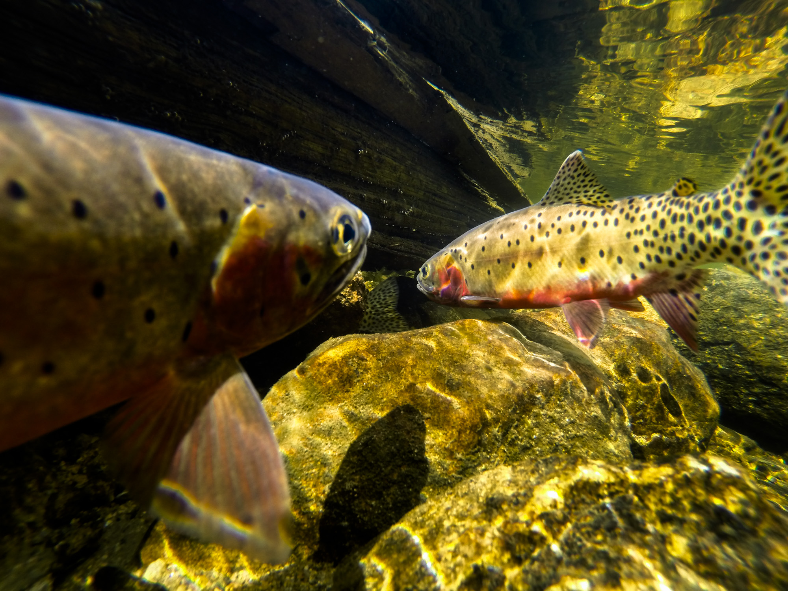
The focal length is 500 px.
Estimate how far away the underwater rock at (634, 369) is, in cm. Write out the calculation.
Endpoints: (506, 319), (706, 446)
Real size ~ 18.8 cm
Size in pixels = sqrt((706 - 506)**2 + (446 - 319)**2) = 237 px
Depth = focal length * real size / size in pixels = 500 * 18.8 / 237 = 39.7 cm
